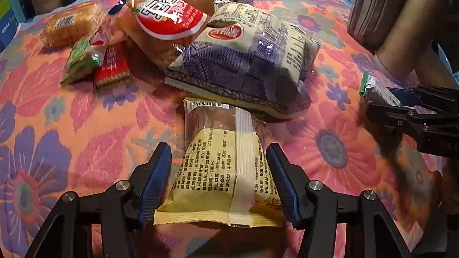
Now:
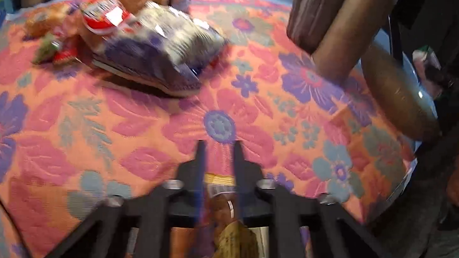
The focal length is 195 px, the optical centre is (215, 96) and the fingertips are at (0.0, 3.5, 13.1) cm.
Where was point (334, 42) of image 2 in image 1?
[401, 43]
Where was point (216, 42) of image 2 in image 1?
[315, 49]
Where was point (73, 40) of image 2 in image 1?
[117, 49]
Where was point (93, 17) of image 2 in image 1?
[155, 17]
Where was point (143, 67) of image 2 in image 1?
[250, 87]
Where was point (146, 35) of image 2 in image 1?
[251, 44]
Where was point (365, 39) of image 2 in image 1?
[426, 39]
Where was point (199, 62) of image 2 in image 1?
[302, 74]
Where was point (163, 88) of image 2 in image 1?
[272, 111]
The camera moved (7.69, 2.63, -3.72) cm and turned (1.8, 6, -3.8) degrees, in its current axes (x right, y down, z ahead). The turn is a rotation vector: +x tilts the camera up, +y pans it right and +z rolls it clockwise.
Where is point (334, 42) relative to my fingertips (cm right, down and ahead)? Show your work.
Match in image 1: (401, 43)
Lens distortion: too large to triangulate
Depth by eye ≈ 23.8 cm
Right of the camera ≈ 17.4 cm
Down from the camera ≈ -7.9 cm
Offset = (right, down, depth) − fingertips = (17.4, -7.9, 23.8) − (0.0, 3.5, 13.1) = (17.4, -11.4, 10.7) cm
Between the fingers? no
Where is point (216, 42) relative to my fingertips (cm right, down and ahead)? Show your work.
Match in image 1: (315, 49)
Lens distortion: too large to triangulate
Depth by eye ≈ 20.8 cm
Right of the camera = (x − centre x) × depth ÷ focal length = (216 − 215) × 20.8 ÷ 195 = 0.1 cm
Down from the camera = (y − centre y) × depth ÷ focal length = (42 − 96) × 20.8 ÷ 195 = -5.8 cm
Offset = (right, down, depth) − fingertips = (0.1, -5.8, 20.8) − (0.0, 3.5, 13.1) = (0.1, -9.3, 7.7) cm
Between the fingers? no
